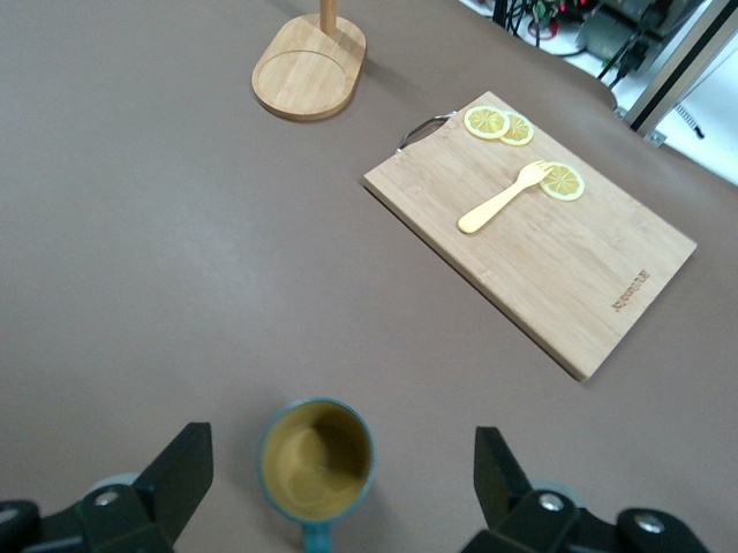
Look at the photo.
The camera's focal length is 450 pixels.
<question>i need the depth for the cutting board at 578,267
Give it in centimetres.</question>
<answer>49.5cm</answer>
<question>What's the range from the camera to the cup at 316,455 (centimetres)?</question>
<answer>39.6cm</answer>
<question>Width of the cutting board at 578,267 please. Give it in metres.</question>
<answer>0.322m</answer>
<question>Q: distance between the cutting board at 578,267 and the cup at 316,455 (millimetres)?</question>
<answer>341mm</answer>
